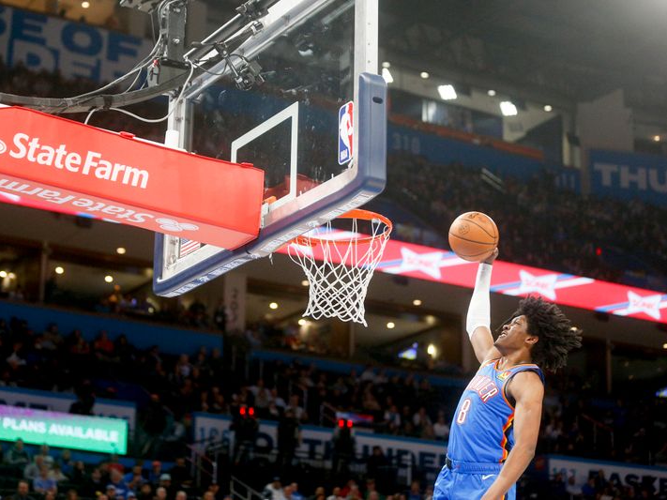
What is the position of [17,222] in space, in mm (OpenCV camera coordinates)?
(-6074, -523, 19794)

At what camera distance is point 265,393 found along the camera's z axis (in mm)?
17872

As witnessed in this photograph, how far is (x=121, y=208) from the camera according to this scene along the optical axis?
572cm

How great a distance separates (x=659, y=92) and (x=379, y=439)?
60.6 ft

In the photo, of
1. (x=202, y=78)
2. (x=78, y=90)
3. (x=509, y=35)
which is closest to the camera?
(x=202, y=78)

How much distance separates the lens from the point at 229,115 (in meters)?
6.55

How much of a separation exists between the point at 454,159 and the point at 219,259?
2092 centimetres

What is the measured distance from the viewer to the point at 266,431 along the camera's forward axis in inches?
664

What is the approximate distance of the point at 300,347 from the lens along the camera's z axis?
2213 cm

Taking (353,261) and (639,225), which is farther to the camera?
(639,225)

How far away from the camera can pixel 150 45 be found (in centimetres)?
2299

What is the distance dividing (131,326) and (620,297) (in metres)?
10.3

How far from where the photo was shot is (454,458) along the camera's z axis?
456 cm

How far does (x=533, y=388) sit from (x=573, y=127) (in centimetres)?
2791

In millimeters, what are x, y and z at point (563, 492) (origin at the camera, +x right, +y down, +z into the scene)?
(4150, 4371, 18508)

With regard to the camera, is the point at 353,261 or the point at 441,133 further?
the point at 441,133

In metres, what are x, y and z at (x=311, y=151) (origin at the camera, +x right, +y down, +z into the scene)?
(-0.12, -0.55, 5.79)

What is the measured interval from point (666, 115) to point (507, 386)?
2928 cm

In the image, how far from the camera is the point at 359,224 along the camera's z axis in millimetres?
7483

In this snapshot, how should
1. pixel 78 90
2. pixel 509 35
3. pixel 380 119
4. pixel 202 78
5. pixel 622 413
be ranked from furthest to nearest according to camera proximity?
pixel 509 35 > pixel 622 413 > pixel 78 90 > pixel 202 78 > pixel 380 119

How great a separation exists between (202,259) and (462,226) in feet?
6.24

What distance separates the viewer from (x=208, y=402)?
17.3 m

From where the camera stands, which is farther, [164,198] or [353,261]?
[353,261]
